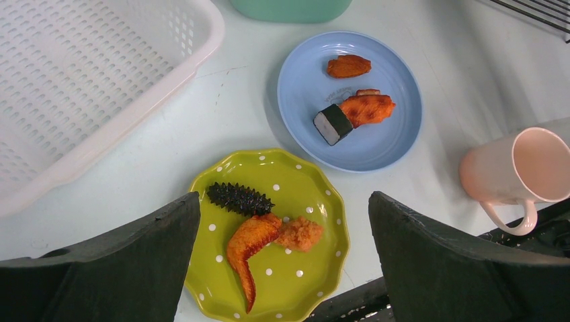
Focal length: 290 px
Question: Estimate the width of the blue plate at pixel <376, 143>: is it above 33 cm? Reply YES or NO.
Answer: NO.

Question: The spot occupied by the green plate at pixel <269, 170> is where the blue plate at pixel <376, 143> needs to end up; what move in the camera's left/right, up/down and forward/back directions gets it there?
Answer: Left by 14.1 cm, then down by 3.5 cm, then back by 4.0 cm.

